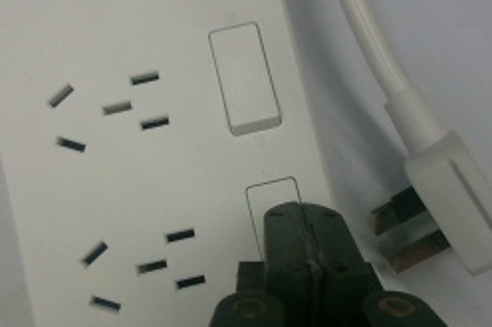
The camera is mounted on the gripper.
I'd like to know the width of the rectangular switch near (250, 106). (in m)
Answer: That'd be about 0.013 m.
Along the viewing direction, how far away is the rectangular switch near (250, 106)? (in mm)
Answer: The rectangular switch near (250, 106) sits about 116 mm away.
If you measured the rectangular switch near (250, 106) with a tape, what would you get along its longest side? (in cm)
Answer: Best guess, 2.8 cm.
